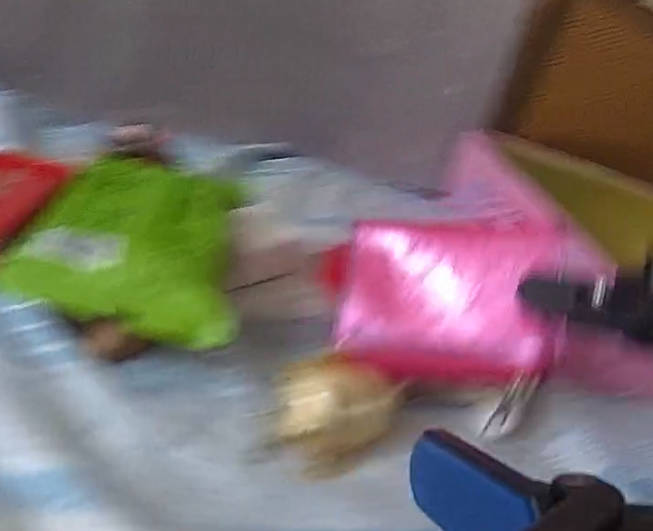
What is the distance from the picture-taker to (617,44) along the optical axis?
0.61 meters

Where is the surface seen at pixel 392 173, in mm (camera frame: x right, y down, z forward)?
(63, -86, 641)

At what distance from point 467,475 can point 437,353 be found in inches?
6.54

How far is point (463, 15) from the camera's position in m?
0.58

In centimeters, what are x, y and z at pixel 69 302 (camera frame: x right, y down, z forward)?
(-10.1, 1.5, 25.5)

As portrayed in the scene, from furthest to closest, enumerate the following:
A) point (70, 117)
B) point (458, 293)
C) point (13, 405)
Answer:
point (70, 117)
point (458, 293)
point (13, 405)

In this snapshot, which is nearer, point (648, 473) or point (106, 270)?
point (106, 270)

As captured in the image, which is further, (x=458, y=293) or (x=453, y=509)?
(x=458, y=293)

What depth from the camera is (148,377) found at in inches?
10.73

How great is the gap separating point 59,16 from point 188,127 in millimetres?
147

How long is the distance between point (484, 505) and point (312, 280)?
286 mm

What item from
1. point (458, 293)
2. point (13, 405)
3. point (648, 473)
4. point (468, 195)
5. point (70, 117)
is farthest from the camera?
point (468, 195)

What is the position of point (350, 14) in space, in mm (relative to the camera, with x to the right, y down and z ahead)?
(25, -213, 555)

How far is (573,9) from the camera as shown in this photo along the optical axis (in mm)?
582

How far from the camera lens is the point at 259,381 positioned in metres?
0.30

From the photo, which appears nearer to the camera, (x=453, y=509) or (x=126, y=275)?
(x=453, y=509)

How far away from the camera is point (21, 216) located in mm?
293

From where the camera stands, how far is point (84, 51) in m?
0.51

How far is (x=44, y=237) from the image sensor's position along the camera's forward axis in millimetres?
266

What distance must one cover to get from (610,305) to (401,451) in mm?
107

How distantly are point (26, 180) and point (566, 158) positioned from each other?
1.711 ft

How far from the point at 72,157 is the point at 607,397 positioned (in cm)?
39.2

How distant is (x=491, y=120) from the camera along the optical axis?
0.64 meters
